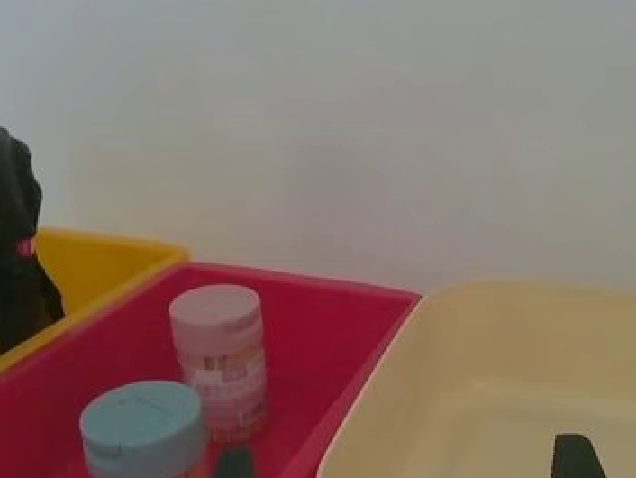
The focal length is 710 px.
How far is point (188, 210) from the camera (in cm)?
57.4
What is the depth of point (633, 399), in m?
0.44
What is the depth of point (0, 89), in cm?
58.7
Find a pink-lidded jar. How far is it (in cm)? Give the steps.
Location: (218, 325)
Edges: (183, 368), (263, 359)
Size in the image = √((263 − 183)² + (368 − 359)²) = 81 px
True size ≈ 4.3 cm
Depth = focal length × true size ÷ size in the image = 710 × 4.3 ÷ 81 = 37.7 cm
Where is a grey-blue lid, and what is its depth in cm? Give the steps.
Location: (143, 430)
Edges: (84, 444), (202, 422)
Size in the image = √((202 − 84)² + (444 − 422)²) = 120 px
True size ≈ 4.6 cm
Depth = focal length × true size ÷ size in the image = 710 × 4.6 ÷ 120 = 27.2 cm
